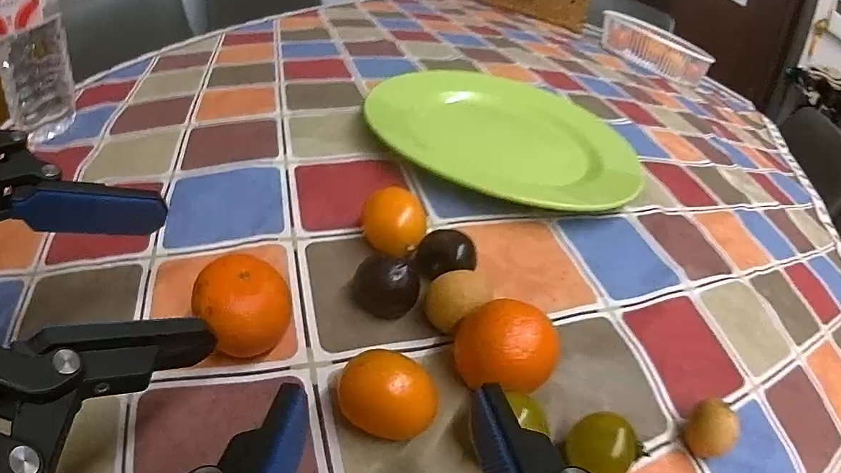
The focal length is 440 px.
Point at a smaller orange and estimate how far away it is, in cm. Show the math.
Location: (387, 394)
Endpoints: (341, 372), (433, 420)
Apparent size = sqrt((433 - 341)^2 + (420 - 372)^2) = 104 px
Physical size: about 3.5 cm
Distance = focal length * physical size / apparent size = 440 * 3.5 / 104 = 14.8 cm
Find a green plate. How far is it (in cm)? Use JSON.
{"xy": [502, 139], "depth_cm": 32.5}
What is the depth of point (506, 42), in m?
0.601
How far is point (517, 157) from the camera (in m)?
0.307
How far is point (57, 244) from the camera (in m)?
0.201
